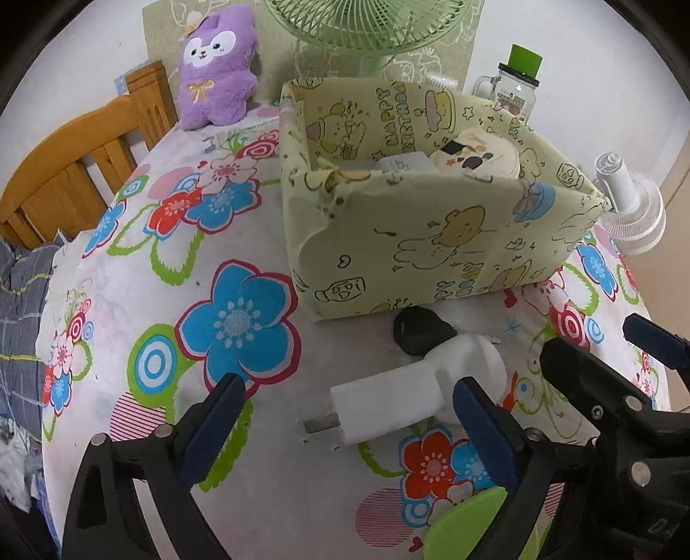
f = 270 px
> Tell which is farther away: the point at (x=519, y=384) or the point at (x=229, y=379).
the point at (x=519, y=384)
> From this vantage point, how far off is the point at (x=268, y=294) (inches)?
6.5 in
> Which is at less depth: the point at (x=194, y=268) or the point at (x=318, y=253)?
the point at (x=318, y=253)
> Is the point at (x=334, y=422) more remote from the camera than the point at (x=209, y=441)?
yep
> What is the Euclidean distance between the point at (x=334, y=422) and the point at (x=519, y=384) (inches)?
4.8 in
